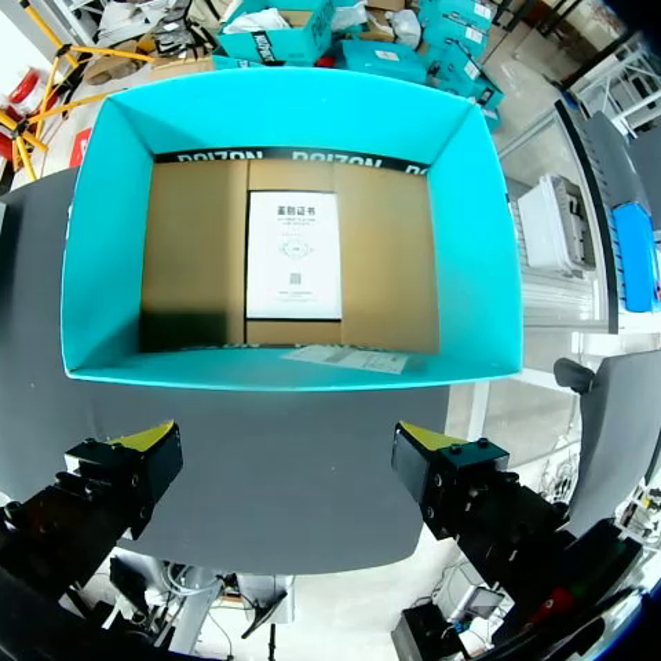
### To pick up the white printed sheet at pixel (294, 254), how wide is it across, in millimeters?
Maybe 113 mm.

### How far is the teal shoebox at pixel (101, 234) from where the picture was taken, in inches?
Around 9.4 in.

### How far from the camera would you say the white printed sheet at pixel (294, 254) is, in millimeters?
Looks like 347 mm.

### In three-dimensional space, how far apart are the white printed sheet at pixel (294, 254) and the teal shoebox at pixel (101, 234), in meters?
I'd say 0.224 m.

